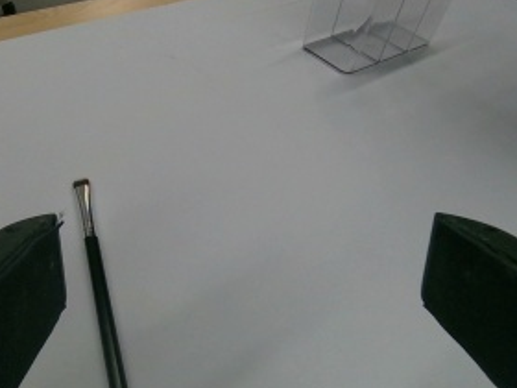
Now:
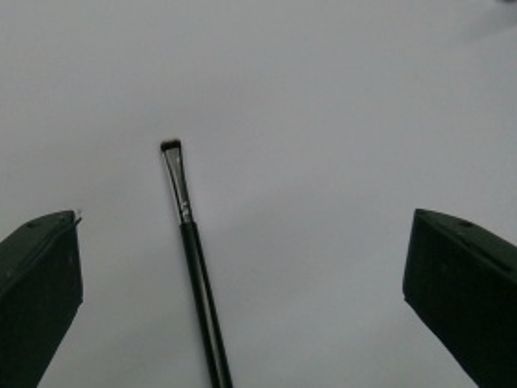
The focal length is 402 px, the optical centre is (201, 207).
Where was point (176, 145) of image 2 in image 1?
[85, 182]
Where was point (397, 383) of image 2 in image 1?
[256, 344]
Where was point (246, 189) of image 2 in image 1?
[141, 211]
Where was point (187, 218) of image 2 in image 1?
[90, 233]
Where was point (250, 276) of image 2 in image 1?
[140, 274]
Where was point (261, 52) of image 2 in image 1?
[158, 114]
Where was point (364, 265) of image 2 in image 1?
[233, 260]
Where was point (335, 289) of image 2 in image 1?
[208, 279]
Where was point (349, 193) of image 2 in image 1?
[223, 209]
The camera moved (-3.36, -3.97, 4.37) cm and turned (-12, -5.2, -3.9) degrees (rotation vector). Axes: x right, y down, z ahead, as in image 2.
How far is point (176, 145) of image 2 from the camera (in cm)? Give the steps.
Match in image 1: (85, 182)
Lens distortion: small
With the camera's turn undone = (85, 182) rotated by (12, 5.2, 3.9) degrees = (125, 90)
Parallax in y = 90 − 145 = -55 px
Pixels from centre = 90 − 207 = -117 px
Depth = (focal length × move down − pixels from centre × move ahead) / parallax = (402 × (-3.97) − (-117) × 4.37) / (-55) = (-1595.94 − (-511.29)) / (-55) = -1084.65 / (-55) = 19.7 cm
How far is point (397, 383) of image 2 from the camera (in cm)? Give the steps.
Match in image 1: (256, 344)
Lens distortion: small
With the camera's turn undone = (256, 344) rotated by (12, 5.2, 3.9) degrees = (284, 261)
Parallax in y = 261 − 383 = -122 px
Pixels from centre = 261 − 207 = 54 px
Depth = (focal length × move down − pixels from centre × move ahead) / parallax = (402 × (-3.97) − 54 × 4.37) / (-122) = (-1595.94 − 235.98) / (-122) = -1831.92 / (-122) = 15.0 cm
